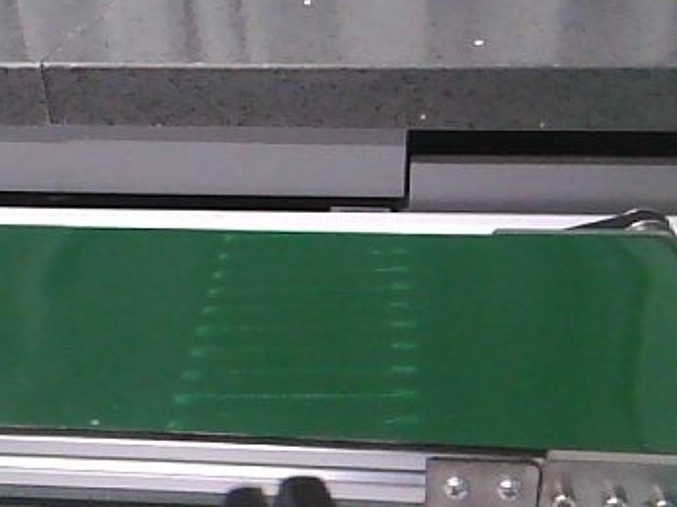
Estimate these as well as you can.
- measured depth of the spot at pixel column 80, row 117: 58.8 cm
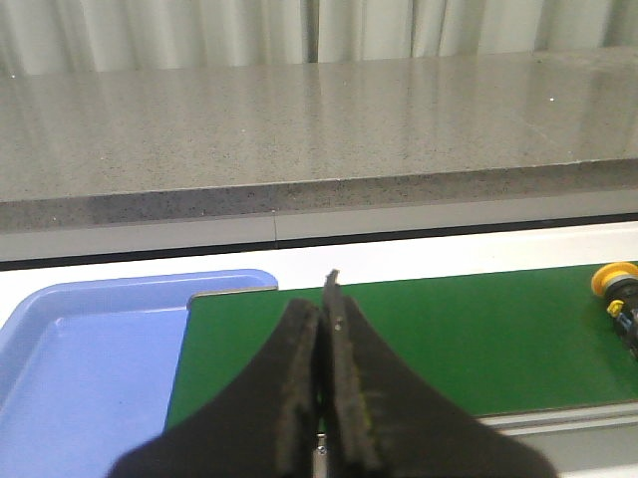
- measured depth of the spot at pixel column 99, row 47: 106.9 cm
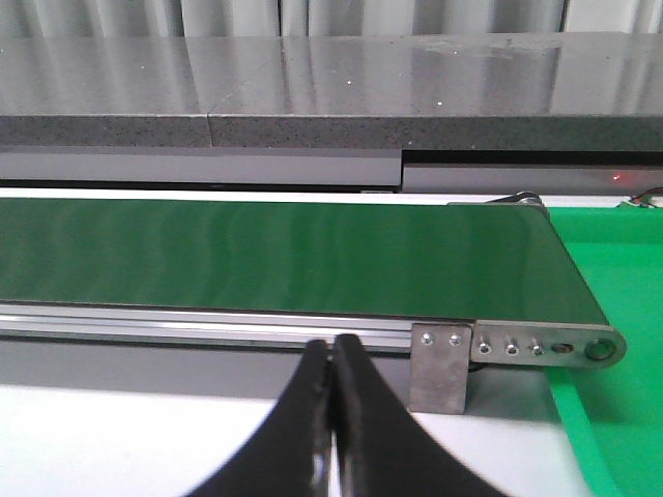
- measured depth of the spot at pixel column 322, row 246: 36.7 cm
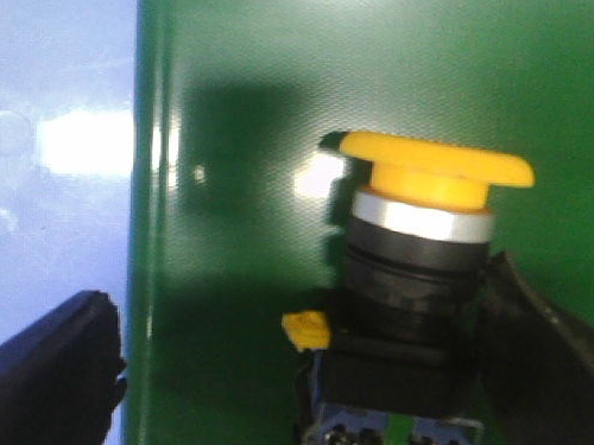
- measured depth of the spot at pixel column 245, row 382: 14.6 cm
